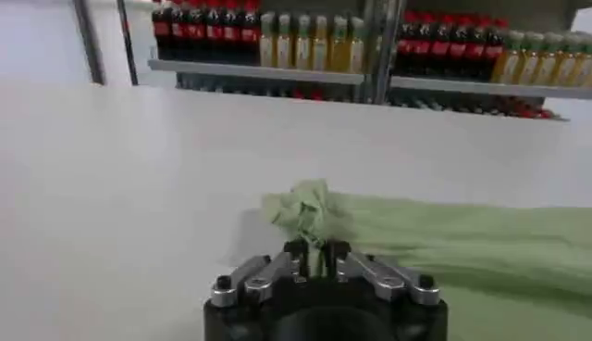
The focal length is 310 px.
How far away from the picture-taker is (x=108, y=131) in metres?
0.41

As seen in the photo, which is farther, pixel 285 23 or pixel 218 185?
pixel 285 23

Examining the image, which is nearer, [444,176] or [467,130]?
[444,176]

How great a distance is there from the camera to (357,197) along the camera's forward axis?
296mm

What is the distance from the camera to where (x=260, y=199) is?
290 mm

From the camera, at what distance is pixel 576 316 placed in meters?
0.20

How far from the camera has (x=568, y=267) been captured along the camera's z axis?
22.4 centimetres

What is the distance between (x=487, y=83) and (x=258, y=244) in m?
1.35

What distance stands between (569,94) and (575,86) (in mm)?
40

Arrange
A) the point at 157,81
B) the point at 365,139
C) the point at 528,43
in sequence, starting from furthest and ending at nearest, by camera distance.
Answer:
the point at 157,81 → the point at 528,43 → the point at 365,139

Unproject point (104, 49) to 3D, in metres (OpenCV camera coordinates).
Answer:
(-1.160, -0.751, 1.821)

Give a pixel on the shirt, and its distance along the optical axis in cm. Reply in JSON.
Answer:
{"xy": [444, 245], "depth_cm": 22.7}

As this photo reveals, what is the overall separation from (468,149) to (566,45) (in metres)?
1.21

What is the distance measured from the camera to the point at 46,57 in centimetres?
184.2

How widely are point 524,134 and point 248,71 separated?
1.00 meters

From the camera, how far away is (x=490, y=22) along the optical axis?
47.19 inches

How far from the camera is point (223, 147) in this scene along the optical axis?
38.5cm

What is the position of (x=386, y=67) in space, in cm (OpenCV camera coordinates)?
(33.7, -40.4, 114.8)
